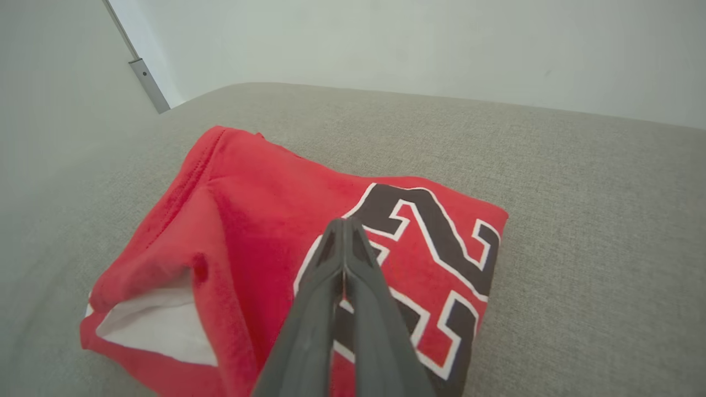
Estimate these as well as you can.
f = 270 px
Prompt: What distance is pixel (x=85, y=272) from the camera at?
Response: About 21.1cm.

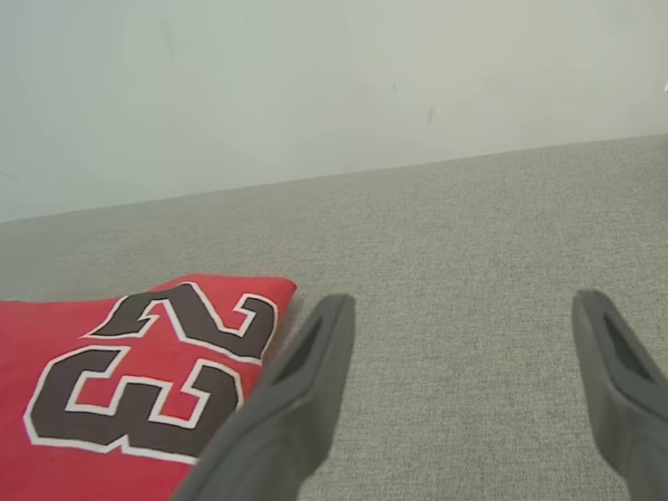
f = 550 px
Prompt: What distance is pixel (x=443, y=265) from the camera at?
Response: About 29.9cm.

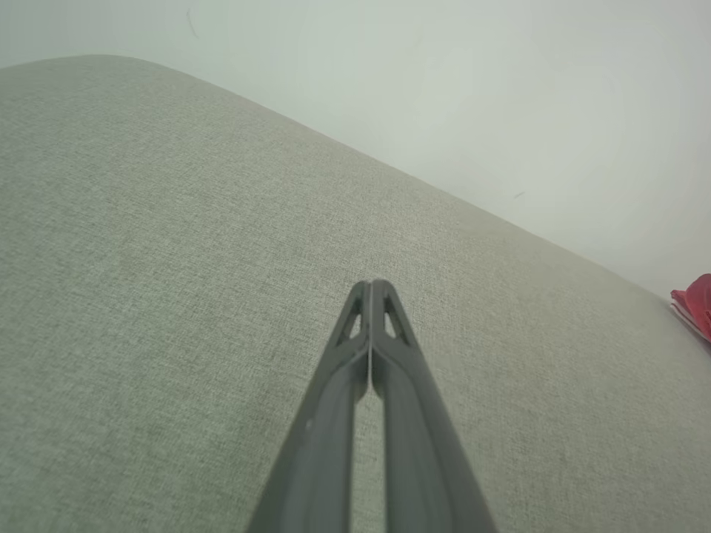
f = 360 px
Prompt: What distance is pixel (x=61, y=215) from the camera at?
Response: About 19.3cm.

